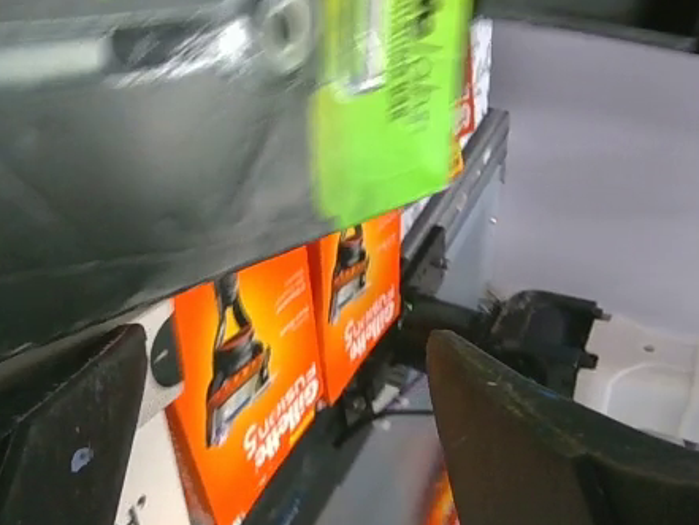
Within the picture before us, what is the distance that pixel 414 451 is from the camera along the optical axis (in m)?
0.712

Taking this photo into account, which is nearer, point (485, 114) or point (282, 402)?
point (282, 402)

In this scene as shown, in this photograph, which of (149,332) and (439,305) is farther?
(439,305)

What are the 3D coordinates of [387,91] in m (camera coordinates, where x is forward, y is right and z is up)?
(0.148, 0.009, 0.040)

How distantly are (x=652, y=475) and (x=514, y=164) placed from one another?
0.685 meters

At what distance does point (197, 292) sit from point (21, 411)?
136 mm

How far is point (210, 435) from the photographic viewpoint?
0.255 metres

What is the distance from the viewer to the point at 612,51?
0.590m

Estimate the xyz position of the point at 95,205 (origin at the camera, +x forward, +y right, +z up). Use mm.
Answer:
(112, -47, 11)

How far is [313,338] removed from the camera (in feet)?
1.058

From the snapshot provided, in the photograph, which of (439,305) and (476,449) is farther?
(439,305)

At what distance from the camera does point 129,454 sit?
137 mm

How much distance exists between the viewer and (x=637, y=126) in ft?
2.067

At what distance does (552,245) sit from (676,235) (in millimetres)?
130

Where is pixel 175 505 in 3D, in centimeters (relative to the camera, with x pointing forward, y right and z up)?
(22.3, -6.4, -8.9)

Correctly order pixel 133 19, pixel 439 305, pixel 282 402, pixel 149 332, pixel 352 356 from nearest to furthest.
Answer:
pixel 133 19, pixel 149 332, pixel 282 402, pixel 352 356, pixel 439 305

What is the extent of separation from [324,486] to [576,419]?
1.341ft

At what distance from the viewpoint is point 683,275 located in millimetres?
717

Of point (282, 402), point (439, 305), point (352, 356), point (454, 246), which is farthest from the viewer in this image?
point (454, 246)

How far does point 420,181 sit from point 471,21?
0.043 meters

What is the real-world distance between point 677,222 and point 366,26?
0.637 m

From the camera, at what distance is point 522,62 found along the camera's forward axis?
0.631 meters

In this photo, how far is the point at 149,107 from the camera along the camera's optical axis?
0.371 ft
